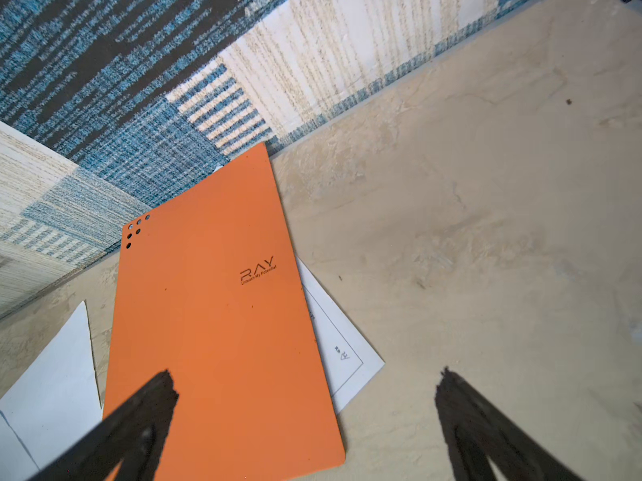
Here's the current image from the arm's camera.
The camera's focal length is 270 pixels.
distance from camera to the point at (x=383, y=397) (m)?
0.192 meters

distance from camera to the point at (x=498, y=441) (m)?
0.069 meters

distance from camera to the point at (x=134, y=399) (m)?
0.076 meters

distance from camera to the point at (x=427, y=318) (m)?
0.199 meters

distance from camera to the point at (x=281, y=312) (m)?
0.246 meters

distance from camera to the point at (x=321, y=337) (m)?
0.225 meters

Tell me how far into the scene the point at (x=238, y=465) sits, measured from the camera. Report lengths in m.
0.213 meters

